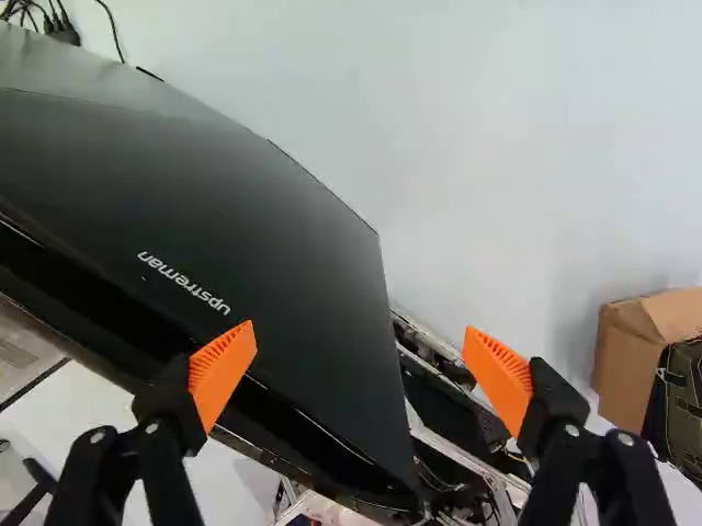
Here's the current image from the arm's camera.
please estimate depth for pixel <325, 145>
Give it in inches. 32.7
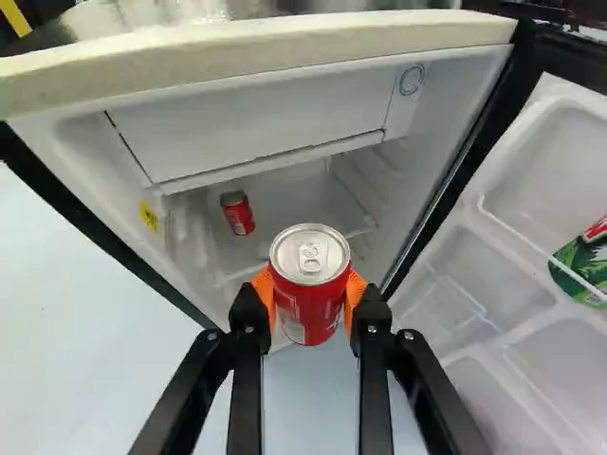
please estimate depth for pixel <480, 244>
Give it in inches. 11.2
